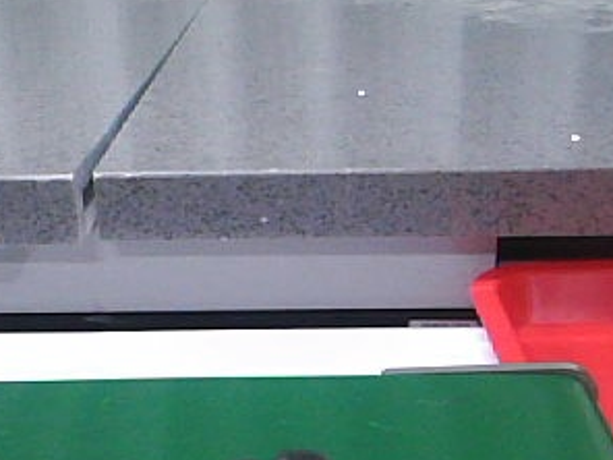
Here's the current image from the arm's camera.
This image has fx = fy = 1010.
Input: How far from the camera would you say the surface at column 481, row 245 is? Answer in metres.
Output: 0.54 m
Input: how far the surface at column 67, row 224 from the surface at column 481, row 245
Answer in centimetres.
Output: 22 cm
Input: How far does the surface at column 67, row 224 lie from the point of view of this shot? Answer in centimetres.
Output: 53 cm
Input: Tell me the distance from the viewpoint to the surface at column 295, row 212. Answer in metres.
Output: 0.52 m
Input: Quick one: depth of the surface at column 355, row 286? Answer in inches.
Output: 22 in
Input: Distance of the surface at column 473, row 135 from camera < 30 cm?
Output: no
